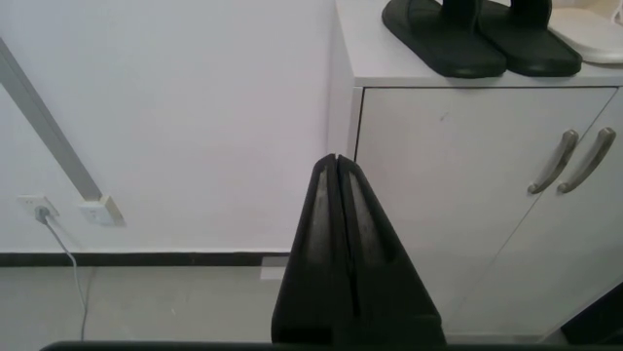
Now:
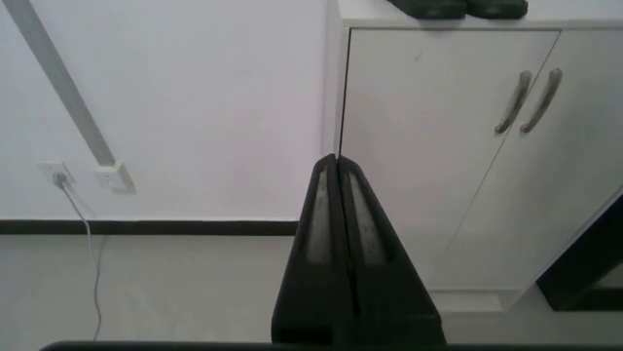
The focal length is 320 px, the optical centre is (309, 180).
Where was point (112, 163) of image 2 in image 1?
[98, 197]
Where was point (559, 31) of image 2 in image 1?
[616, 88]
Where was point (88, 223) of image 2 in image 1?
[72, 256]
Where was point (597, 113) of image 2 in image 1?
out of view
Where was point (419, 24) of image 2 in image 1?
[447, 83]
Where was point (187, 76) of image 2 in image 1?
[176, 109]
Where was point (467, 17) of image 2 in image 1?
[506, 73]
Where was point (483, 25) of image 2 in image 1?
[524, 84]
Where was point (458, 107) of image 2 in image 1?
[487, 168]
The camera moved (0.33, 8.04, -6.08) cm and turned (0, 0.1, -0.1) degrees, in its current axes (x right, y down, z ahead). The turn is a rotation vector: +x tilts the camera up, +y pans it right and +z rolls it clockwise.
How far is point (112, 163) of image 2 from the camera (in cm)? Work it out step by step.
Match in image 1: (98, 197)
Lens distortion: small
Corrected for the turn = (98, 197) rotated by (0, -0.1, 0.1) degrees = (97, 197)
Parallax in y = 197 - 163 = 34 px
Pixels from centre = 197 - 180 = 17 px
Depth = (focal length * move down - pixels from centre * move ahead) / parallax = (320 * 8.04 - 17 * (-6.08)) / 34 = (2572.8 - (-103.36)) / 34 = 2676.16 / 34 = 78.7 cm
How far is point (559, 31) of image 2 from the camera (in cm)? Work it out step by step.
Match in image 1: (616, 88)
Lens distortion: small
Corrected for the turn = (616, 88) rotated by (0, -0.1, 0.1) degrees = (615, 89)
Parallax in y = 89 - 31 = 58 px
Pixels from centre = 89 - 180 = -91 px
Depth = (focal length * move down - pixels from centre * move ahead) / parallax = (320 * 8.04 - (-91) * (-6.08)) / 58 = (2572.8 - 553.28) / 58 = 2019.52 / 58 = 34.8 cm
